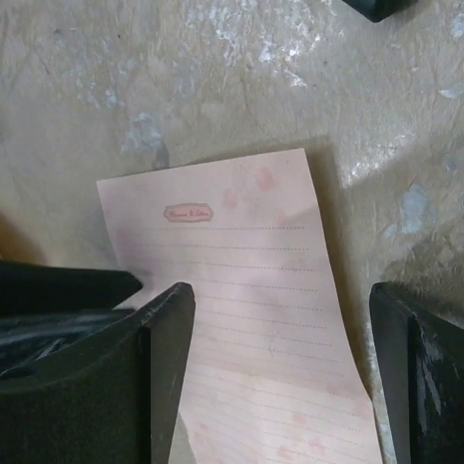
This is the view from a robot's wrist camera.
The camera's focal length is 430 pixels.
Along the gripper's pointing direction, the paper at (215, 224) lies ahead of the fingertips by 0.050m.
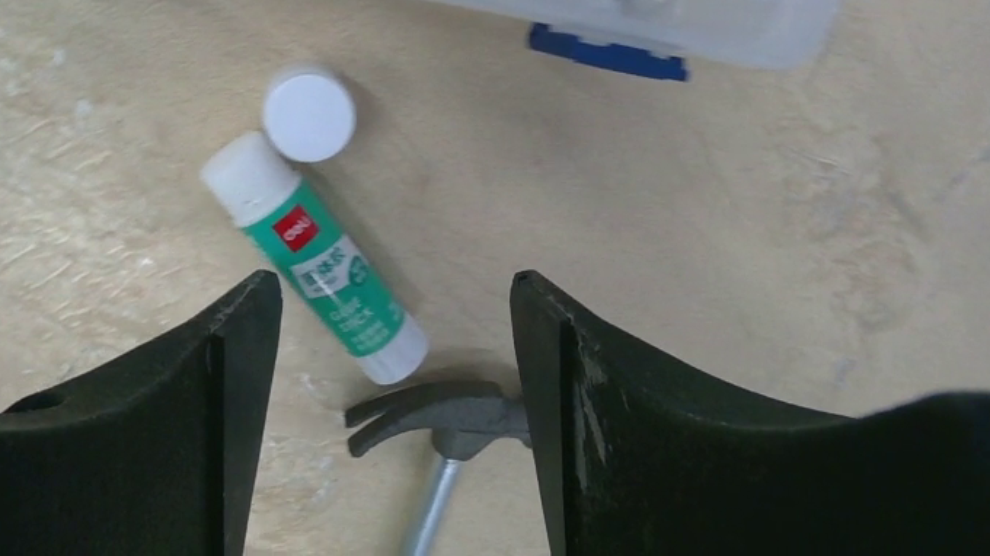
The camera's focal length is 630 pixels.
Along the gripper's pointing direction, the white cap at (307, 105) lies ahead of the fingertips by 0.029m.
